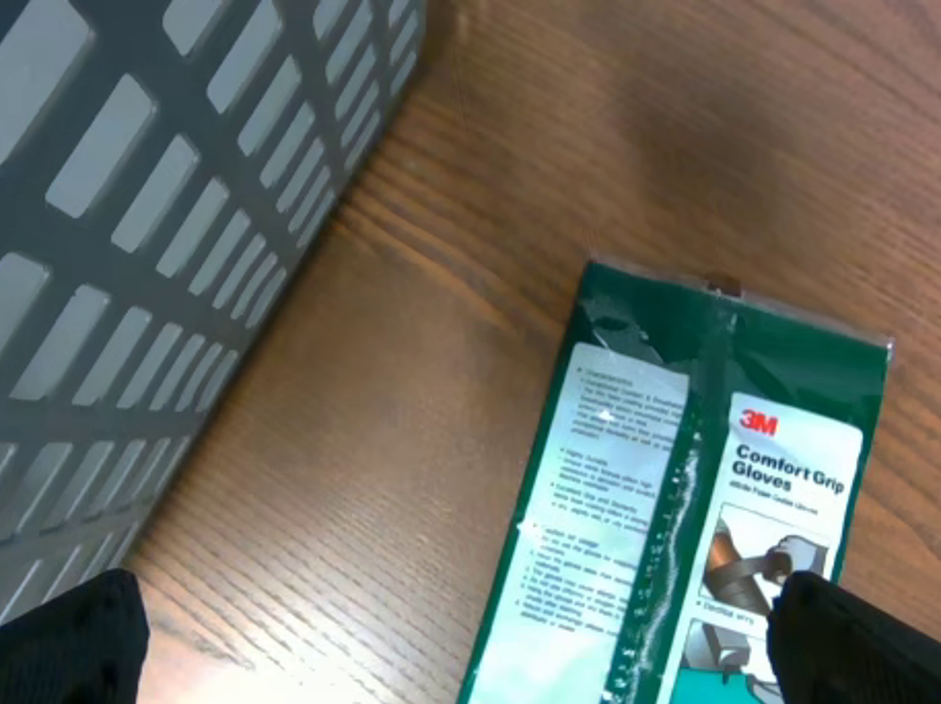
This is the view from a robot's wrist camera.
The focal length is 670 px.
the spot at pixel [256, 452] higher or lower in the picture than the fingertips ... higher
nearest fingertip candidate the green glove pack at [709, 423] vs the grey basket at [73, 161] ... grey basket
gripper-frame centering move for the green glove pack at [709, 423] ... right by 10.6 cm, down by 7.0 cm
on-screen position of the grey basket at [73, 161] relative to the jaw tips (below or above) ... above
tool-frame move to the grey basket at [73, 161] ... left by 6.4 cm, up by 5.5 cm, forward by 4.5 cm
